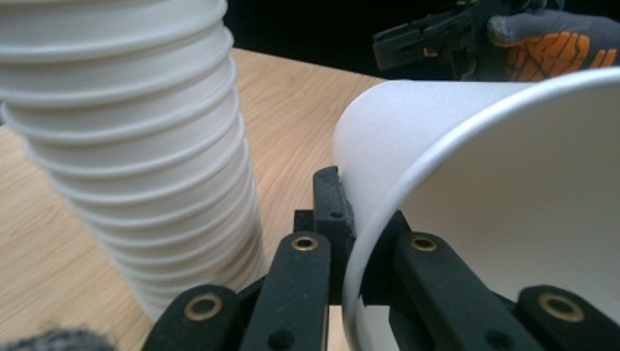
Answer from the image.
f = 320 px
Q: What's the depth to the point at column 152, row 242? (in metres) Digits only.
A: 0.140
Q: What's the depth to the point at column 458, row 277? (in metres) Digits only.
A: 0.061
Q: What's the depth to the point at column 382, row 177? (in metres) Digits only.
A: 0.077
